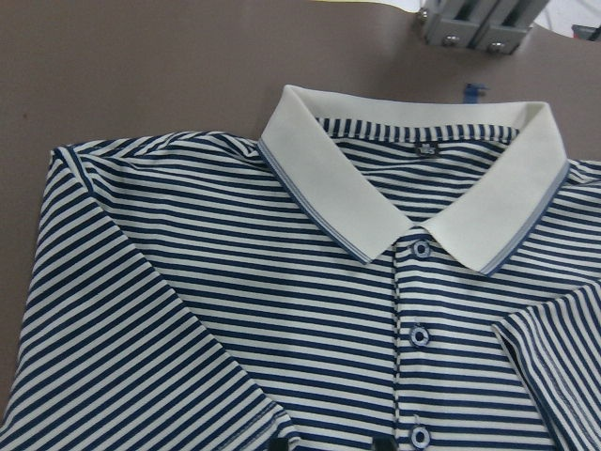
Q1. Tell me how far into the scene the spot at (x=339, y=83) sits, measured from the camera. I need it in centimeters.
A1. 29.0 centimeters

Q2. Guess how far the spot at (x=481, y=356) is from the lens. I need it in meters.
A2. 0.236 meters

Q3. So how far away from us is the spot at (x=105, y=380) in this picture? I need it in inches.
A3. 8.3 inches

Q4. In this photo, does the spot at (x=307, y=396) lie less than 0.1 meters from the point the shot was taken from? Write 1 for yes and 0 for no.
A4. 0

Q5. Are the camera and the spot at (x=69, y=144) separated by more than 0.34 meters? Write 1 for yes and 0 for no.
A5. 0

